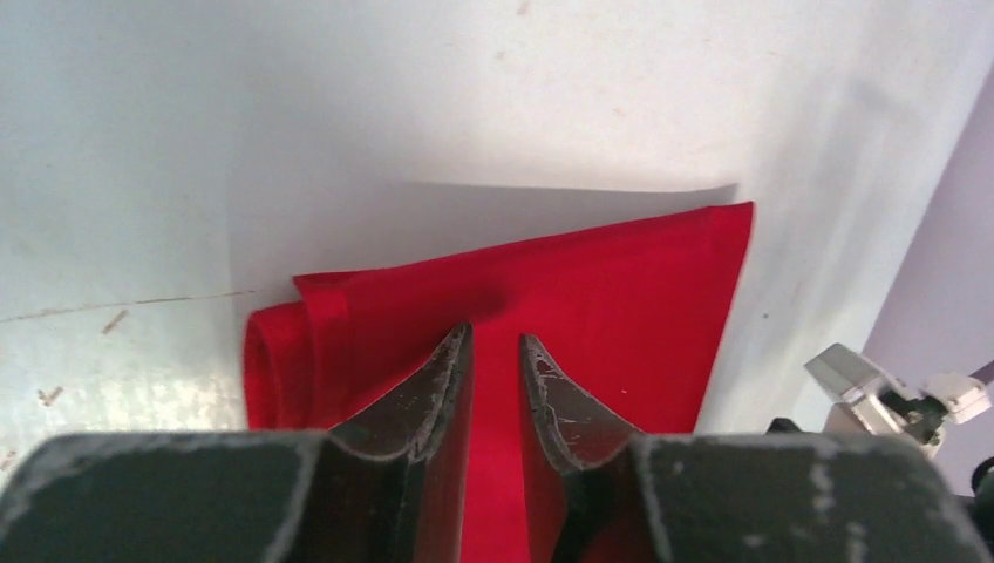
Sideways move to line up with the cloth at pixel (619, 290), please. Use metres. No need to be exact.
That's 0.05 metres to the right.

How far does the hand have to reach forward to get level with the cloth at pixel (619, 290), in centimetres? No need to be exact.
Approximately 5 centimetres.

